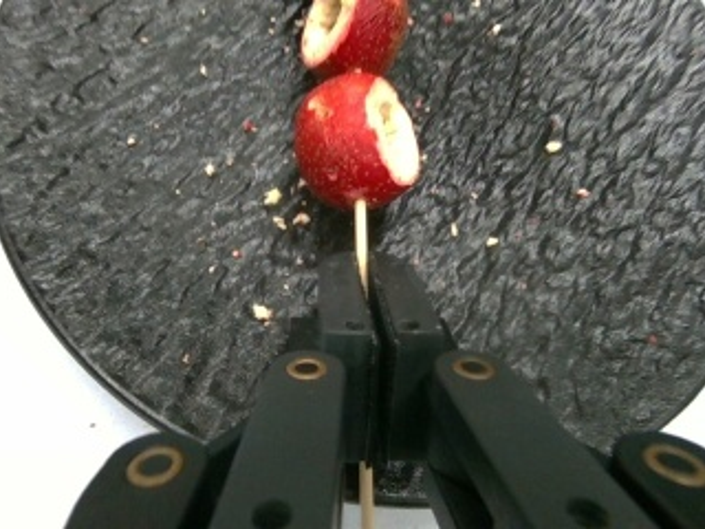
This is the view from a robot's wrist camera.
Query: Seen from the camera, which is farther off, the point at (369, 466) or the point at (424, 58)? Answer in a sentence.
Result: In terms of distance to the camera, between the point at (369, 466) and the point at (424, 58) the larger belongs to the point at (424, 58).
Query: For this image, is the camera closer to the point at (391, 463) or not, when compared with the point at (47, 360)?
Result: Yes
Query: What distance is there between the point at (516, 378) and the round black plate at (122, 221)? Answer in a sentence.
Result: Going straight from the point at (516, 378) to the round black plate at (122, 221) covers 3.6 inches.
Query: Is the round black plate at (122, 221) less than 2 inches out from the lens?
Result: No
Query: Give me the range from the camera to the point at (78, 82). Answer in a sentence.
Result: Looking through the camera, the point at (78, 82) is about 4.6 inches away.
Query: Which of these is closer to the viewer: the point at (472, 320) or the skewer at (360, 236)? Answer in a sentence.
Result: Of the point at (472, 320) and the skewer at (360, 236), the shallower in depth is the skewer at (360, 236).
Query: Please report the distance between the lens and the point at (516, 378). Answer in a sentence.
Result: The distance from the camera to the point at (516, 378) is 2.8 inches.
